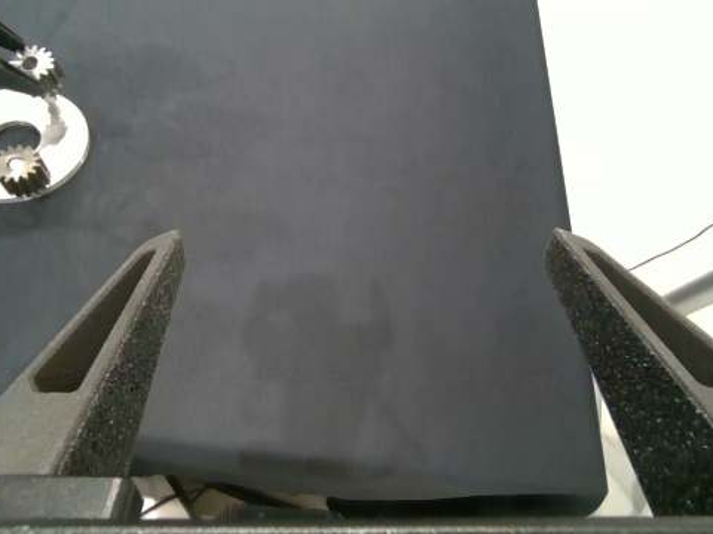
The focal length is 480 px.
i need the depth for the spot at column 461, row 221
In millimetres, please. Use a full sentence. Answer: In this image, the depth of the spot at column 461, row 221 is roughly 509 millimetres.
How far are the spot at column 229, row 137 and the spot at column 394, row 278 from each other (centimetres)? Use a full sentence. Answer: The 3D distance between the spot at column 229, row 137 and the spot at column 394, row 278 comes to 22.9 centimetres.
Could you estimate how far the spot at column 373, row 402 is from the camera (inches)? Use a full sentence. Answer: From the viewpoint of this photo, the spot at column 373, row 402 is 16.2 inches away.
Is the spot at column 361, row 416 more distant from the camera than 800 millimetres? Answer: Nope.
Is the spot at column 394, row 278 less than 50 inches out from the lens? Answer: Yep.
